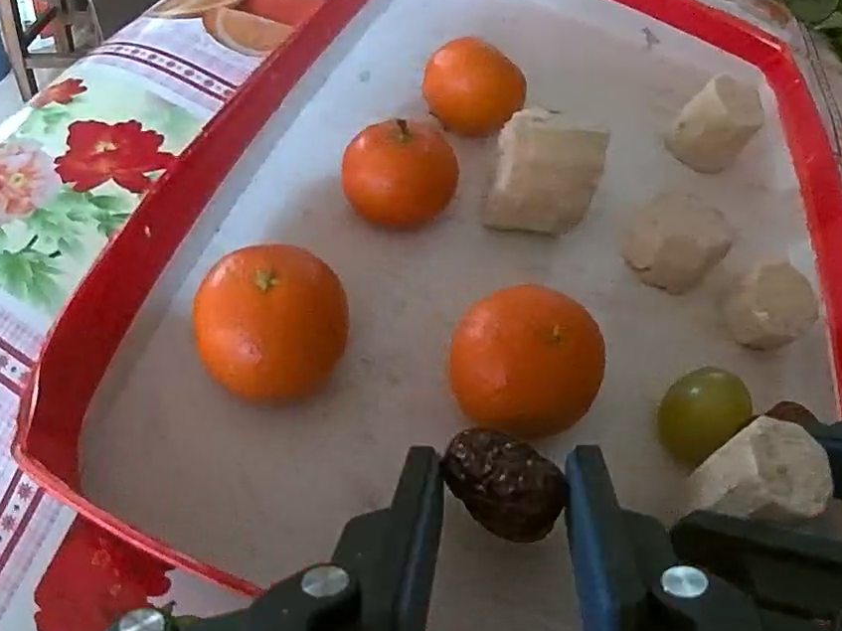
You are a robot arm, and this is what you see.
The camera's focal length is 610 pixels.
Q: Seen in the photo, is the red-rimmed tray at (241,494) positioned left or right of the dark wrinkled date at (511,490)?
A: left
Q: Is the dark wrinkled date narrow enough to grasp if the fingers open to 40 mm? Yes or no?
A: yes
